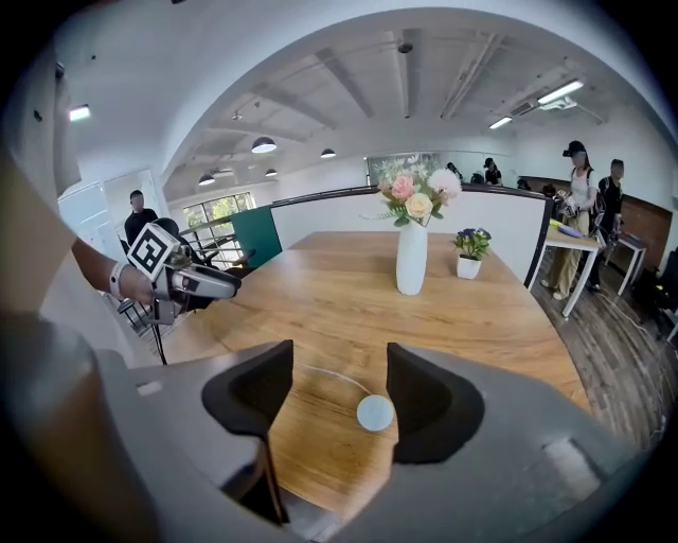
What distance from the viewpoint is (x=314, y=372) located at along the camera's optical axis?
24.9 cm

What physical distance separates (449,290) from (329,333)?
33.5cm

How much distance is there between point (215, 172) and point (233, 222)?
16.355ft

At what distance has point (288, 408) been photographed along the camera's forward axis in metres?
0.193

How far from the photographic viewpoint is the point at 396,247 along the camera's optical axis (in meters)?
0.674

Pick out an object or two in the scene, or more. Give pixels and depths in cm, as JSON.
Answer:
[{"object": "thin tape", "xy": [332, 372], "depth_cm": 24.6}]

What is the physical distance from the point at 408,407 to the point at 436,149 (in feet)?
20.711

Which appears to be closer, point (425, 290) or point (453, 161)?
point (425, 290)

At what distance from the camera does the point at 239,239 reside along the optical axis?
1464 mm

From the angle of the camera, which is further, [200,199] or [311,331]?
[200,199]

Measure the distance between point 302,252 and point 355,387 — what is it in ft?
2.066

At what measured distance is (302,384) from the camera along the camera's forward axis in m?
0.230

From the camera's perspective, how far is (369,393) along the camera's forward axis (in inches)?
8.11

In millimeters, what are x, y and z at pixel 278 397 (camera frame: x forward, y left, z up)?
(69, 33, -70)

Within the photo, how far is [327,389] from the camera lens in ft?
0.721

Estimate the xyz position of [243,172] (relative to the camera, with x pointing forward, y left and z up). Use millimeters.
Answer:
(4974, 3580, 3508)

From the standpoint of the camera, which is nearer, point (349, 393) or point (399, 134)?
point (349, 393)

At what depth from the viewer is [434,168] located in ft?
0.876
